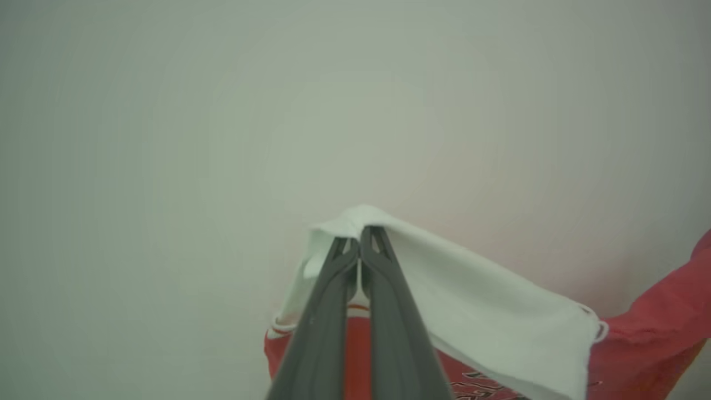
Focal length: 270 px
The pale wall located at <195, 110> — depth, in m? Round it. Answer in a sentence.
Along the camera's viewing axis, the pale wall located at <195, 110> is 0.20 metres out.

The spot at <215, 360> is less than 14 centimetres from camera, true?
No.

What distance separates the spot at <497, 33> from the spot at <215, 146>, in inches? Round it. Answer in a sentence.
Taking depth into account, the spot at <497, 33> and the spot at <215, 146> are 12 inches apart.

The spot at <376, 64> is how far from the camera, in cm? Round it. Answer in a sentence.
The spot at <376, 64> sits 27 centimetres from the camera.

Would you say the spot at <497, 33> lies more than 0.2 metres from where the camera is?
Yes.

